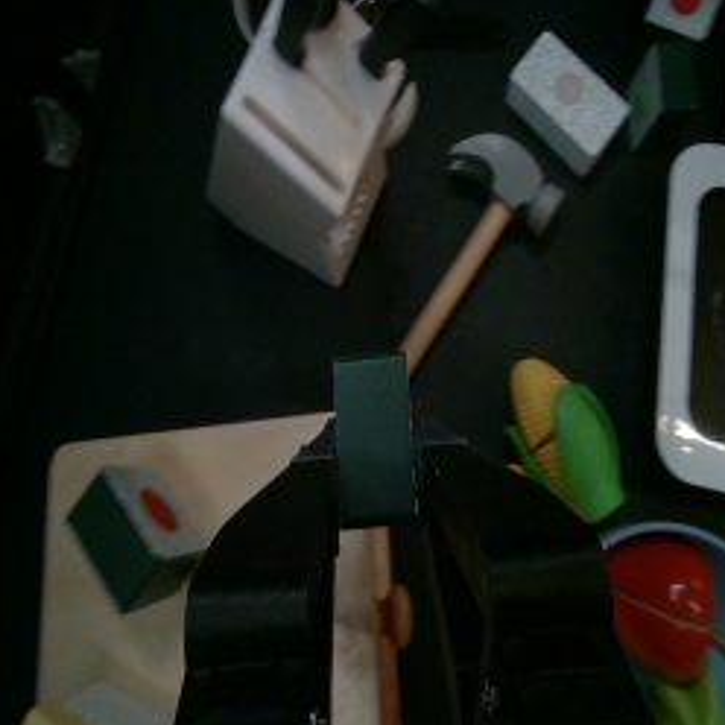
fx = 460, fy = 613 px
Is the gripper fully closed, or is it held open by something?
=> Partly open, gripping a green block.
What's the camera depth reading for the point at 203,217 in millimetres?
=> ~321 mm
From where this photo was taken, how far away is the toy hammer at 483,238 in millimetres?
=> ~282 mm
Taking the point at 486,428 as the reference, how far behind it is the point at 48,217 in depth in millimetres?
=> ~50 mm
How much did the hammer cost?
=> Can't tell from the photo.
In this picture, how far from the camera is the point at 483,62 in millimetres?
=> ~318 mm
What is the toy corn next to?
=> The toy corn is next to the round bowl with a red item in it.
